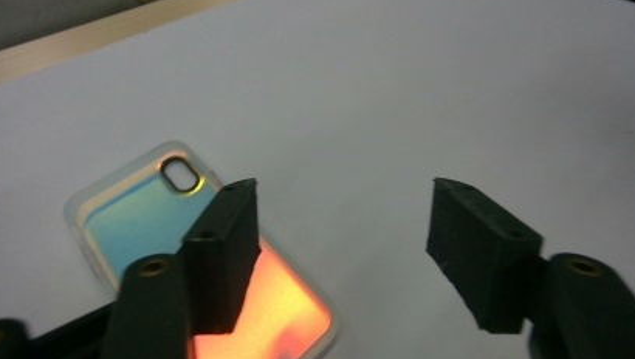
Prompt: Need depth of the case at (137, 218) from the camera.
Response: I'd estimate 18.3 centimetres.

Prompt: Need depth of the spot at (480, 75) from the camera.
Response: I'd estimate 28.4 centimetres.

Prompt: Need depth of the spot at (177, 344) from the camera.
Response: I'd estimate 4.9 centimetres.

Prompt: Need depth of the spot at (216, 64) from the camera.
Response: I'd estimate 28.1 centimetres.

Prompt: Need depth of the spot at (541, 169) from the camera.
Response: I'd estimate 22.0 centimetres.

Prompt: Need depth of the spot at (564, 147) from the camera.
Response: I'd estimate 23.3 centimetres.

